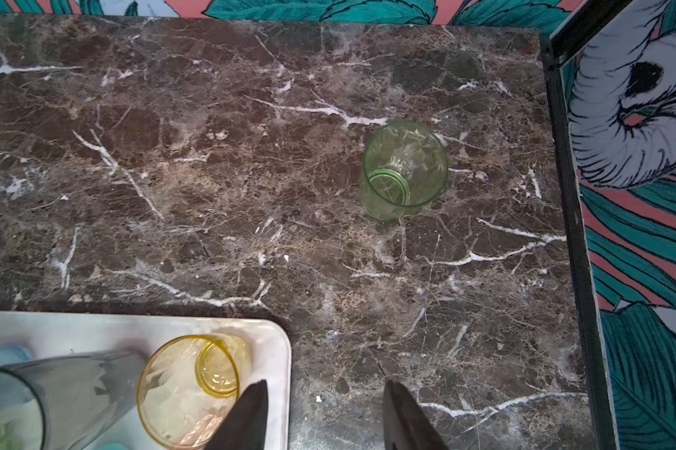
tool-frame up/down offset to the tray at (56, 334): down 14 centimeters
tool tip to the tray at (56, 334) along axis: 17 centimeters
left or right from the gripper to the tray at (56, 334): left
